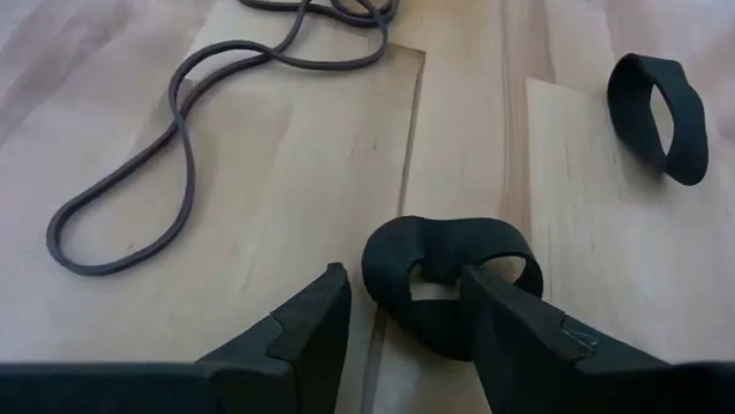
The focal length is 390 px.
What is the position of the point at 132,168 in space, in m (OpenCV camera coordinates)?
(-0.071, -0.012, 0.116)

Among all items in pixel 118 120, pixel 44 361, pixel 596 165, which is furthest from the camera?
pixel 596 165

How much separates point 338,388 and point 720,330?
0.12 metres

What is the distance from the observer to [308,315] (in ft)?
0.24

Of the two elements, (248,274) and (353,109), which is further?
(353,109)

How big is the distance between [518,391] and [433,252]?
47 mm

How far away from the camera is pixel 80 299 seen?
0.324ft

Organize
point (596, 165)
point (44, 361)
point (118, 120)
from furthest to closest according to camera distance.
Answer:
point (596, 165) → point (118, 120) → point (44, 361)

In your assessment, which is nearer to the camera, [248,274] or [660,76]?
[248,274]

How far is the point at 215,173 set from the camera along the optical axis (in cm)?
12.1

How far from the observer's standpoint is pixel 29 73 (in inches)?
5.01

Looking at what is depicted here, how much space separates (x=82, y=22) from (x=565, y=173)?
18.3cm

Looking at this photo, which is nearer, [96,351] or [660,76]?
[96,351]

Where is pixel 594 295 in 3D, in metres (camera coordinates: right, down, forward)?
(0.071, 0.028, 0.120)

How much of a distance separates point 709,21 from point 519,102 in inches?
5.49

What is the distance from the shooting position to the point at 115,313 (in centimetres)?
9.8

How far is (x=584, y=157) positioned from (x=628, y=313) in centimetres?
5.9

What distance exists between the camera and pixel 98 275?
102 millimetres

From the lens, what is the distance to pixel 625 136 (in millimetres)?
150

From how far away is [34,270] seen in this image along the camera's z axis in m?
0.10

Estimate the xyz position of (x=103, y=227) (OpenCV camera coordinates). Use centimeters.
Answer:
(-7.4, 0.6, 10.8)

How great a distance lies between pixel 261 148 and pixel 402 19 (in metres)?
0.09

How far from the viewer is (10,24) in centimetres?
13.5
